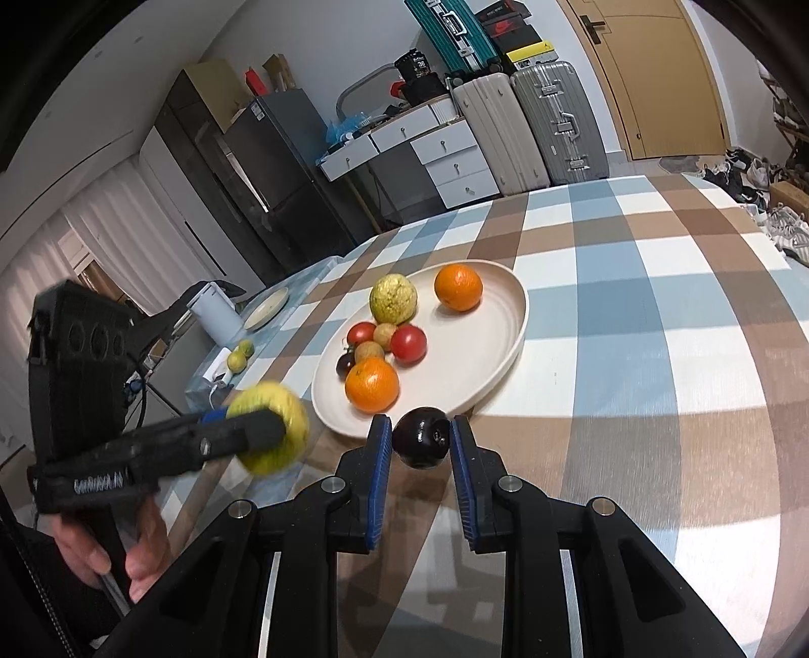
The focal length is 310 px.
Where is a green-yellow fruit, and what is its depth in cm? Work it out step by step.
Position in the image: (393, 299)
Edge pixels: (368, 300), (417, 300)
Apparent span = 417 − 368 = 49 px
True span ≈ 4.9 cm
Distance from the camera = focal length × true span ÷ apparent span = 310 × 4.9 ÷ 49 = 31.0 cm
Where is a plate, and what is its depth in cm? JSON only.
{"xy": [485, 348], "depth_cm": 23.9}
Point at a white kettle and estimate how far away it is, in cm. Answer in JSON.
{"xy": [215, 316], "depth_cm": 103.3}
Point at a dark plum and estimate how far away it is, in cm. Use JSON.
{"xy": [420, 444], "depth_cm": 12.1}
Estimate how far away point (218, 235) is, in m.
2.88
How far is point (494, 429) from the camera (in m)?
0.19
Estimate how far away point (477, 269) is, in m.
0.29
